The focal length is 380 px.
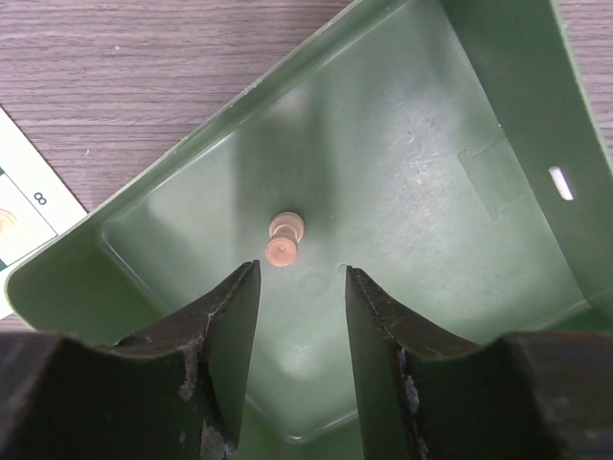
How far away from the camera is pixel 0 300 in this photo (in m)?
0.20

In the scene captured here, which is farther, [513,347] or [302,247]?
[302,247]

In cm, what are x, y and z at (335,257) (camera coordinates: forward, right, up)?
(18.8, 1.4, -1.4)

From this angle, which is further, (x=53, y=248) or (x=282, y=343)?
(x=282, y=343)

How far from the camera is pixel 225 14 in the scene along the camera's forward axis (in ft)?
0.50

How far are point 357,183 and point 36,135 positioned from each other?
0.492 feet

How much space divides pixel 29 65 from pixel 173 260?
10.5cm

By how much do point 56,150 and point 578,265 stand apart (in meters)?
0.25

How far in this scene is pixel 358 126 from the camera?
0.542 feet

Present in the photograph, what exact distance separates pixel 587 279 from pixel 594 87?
0.09 m

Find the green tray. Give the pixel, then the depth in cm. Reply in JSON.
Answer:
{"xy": [450, 144], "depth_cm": 16.7}

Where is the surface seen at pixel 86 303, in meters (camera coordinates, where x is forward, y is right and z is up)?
(0.161, -0.096, -0.032)

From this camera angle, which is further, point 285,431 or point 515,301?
point 285,431

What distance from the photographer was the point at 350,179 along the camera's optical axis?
0.571 feet

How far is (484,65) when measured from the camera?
0.474 ft

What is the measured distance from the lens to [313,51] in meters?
0.15

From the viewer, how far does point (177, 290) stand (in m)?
0.20

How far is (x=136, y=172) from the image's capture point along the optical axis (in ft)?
0.58
